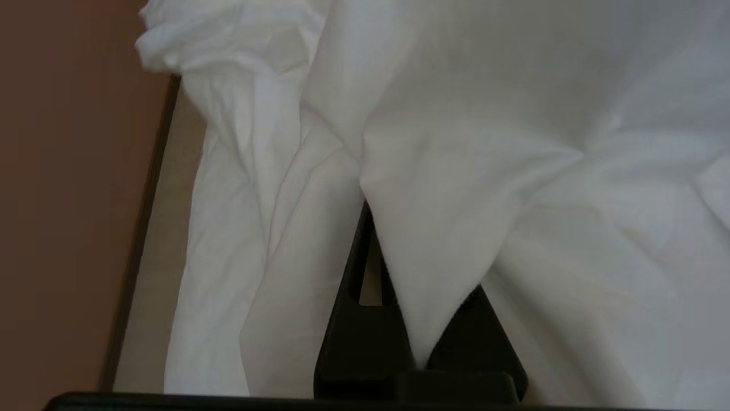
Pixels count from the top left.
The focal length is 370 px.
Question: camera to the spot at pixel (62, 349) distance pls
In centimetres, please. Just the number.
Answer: 95.0

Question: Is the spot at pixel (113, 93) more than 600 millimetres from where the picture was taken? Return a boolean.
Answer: true

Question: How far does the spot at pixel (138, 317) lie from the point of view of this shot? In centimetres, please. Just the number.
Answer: 111.2

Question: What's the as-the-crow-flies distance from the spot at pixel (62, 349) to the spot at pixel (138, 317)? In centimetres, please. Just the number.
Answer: 19.3

